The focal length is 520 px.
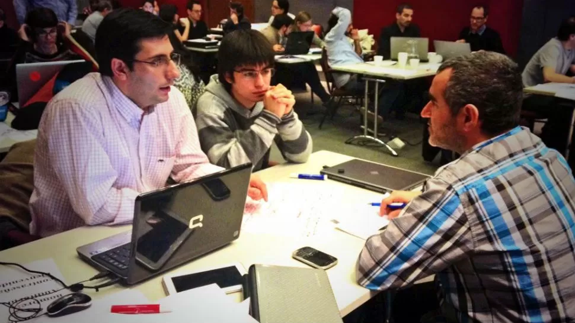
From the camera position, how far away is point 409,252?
130 centimetres

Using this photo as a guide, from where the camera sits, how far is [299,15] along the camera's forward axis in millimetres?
7117

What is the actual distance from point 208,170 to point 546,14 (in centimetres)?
614

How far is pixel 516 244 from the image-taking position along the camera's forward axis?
1245 millimetres

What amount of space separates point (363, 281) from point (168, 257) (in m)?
0.51

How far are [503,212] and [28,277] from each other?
119cm

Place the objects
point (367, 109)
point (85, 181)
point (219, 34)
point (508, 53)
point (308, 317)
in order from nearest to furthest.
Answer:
point (308, 317) → point (85, 181) → point (367, 109) → point (508, 53) → point (219, 34)

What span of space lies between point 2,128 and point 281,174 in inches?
65.6

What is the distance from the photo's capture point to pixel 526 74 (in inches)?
205

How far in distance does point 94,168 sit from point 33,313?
1.69 feet

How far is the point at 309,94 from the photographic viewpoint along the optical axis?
26.0ft

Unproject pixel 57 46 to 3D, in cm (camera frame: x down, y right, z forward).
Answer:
(-90, -179, 409)

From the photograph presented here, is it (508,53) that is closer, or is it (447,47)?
(447,47)

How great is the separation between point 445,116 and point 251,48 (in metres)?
1.02

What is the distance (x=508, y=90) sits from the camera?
1359 mm

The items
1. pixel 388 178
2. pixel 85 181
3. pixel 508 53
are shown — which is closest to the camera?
pixel 85 181

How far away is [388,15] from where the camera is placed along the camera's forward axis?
26.7ft

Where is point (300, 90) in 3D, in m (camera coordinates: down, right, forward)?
(-0.99, 0.18, 7.32)

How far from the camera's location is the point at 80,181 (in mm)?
1573

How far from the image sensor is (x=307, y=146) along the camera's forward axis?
7.54 feet

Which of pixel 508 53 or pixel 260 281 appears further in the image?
pixel 508 53

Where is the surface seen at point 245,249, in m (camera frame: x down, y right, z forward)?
(0.26, -0.12, 1.52)

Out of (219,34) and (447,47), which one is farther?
(219,34)
